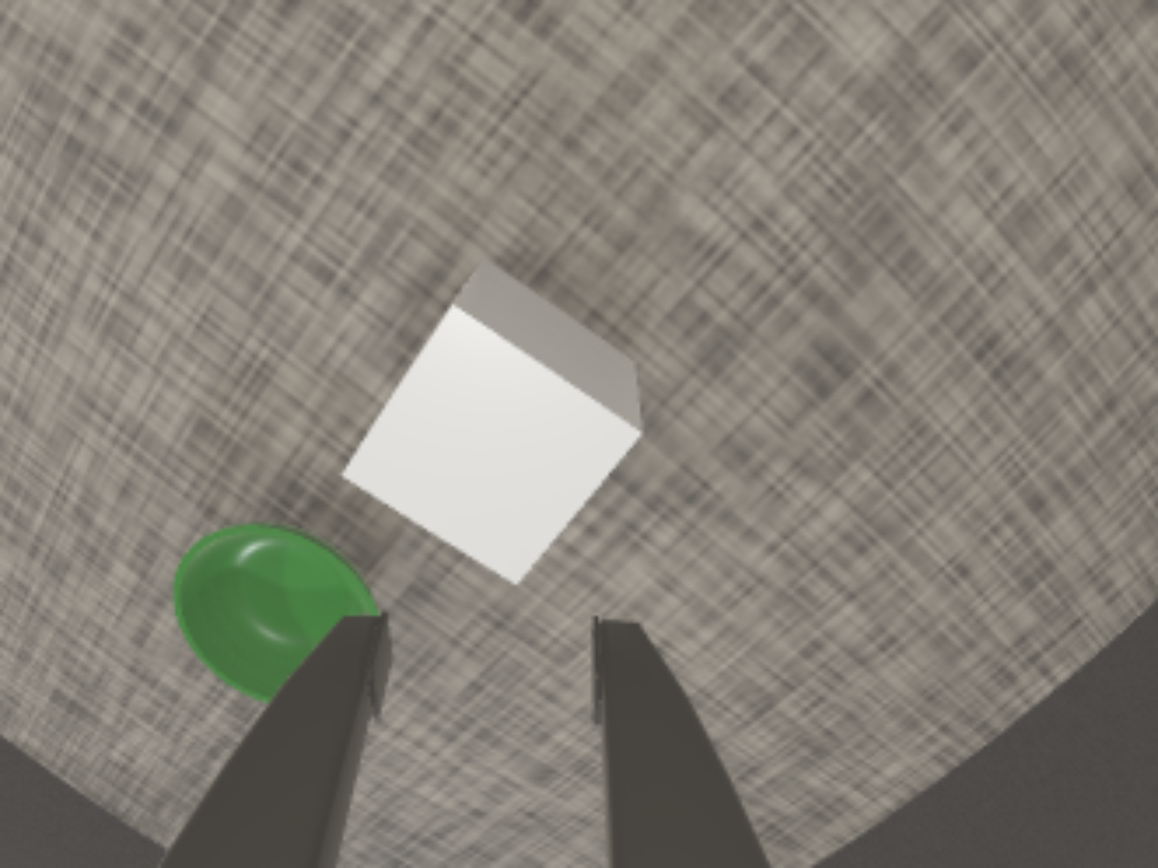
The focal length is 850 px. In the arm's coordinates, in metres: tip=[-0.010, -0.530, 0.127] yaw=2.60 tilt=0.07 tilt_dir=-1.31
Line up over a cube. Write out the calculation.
Cube: at (502, 425)
Where the gripper would land: (529, 435)
Offset right in the image ≈ -0.007 m
Offset up in the image ≈ 0.003 m
Image right, in the arm's axes = (cos(yaw), sin(yaw)) = (cos(2.60), sin(2.60)) = (-0.857, 0.516)
Image up, in the arm's axes = (-sin(yaw), cos(yaw)) = (-0.516, -0.857)
Move = offset right × image right + offset up × image up = -0.007 × (-0.857, 0.516) + 0.003 × (-0.516, -0.857) = (0.004, -0.006) m
Goal = tip + move = (-0.010, -0.530) + (0.004, -0.006) = (-0.006, -0.536) m
Length of the move = √(0.004² + (-0.006)²) = 0.007 m
Lined up already (within 0.02 m)? 0.007 < 0.02, so yes
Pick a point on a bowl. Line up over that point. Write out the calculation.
Bowl: at (264, 600)
Where the gripper would land: (529, 435)
Offset right in the image ≈ -0.104 m
Offset up in the image ≈ -0.093 m
Image right, in the arm's axes = (cos(yaw), sin(yaw)) = (cos(2.60), sin(2.60)) = (-0.857, 0.516)
Image up, in the arm's axes = (-sin(yaw), cos(yaw)) = (-0.516, -0.857)
Move = offset right × image right + offset up × image up = -0.104 × (-0.857, 0.516) + (-0.093) × (-0.516, -0.857) = (0.137, 0.026) m
Goal = tip + move = (-0.010, -0.530) + (0.137, 0.026) = (0.127, -0.504) m
Length of the move = √(0.137² + 0.026²) = 0.139 m
Lined up already (within 0.02 m)? 0.139 ≥ 0.02, so no
